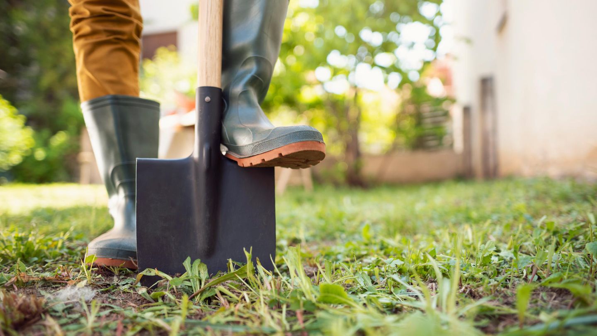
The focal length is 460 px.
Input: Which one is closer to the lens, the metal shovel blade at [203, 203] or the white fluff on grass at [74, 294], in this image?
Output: white fluff on grass
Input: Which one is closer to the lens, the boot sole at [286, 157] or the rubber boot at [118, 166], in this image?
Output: boot sole
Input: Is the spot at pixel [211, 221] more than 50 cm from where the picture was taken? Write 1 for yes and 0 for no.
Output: 1
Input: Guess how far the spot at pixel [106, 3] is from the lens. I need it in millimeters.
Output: 981
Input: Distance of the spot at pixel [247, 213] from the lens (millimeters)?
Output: 895
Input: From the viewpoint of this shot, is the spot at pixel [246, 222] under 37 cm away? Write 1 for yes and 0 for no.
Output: 0
